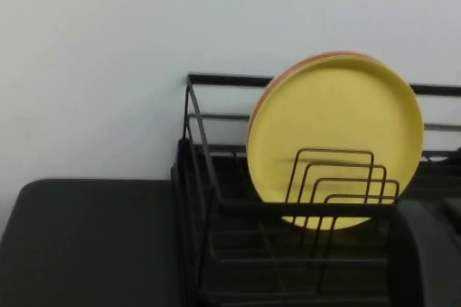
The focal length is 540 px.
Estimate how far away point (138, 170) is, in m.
0.791
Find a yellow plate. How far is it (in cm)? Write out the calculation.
Position in the image: (337, 99)
Edge pixels: (249, 127), (422, 127)
Span in the image = 422 - 249 = 173 px
Real span ~ 19.6 cm
Distance = focal length * real span / span in the image = 540 * 19.6 / 173 = 61.2 cm
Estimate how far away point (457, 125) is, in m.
0.786
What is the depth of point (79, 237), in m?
0.623
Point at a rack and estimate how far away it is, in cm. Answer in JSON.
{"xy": [245, 273], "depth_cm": 55.4}
